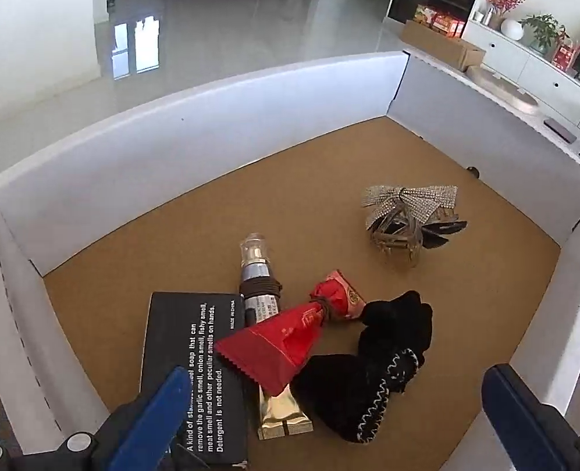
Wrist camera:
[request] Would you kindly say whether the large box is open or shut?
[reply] The large box is open at the top.
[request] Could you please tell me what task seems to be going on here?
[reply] A gripper seems to be picking up or sorting small items in a shallow box.
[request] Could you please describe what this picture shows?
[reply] Two blue gripper fingers are held over a white-walled box with a brown base containing a black box with white text, a metallic tube, a red wrapped packet, a black fabric item and a sparkly bow clip, with a shiny floor and a white cabinet in the background.
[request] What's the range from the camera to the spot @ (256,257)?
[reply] 25.4 centimeters.
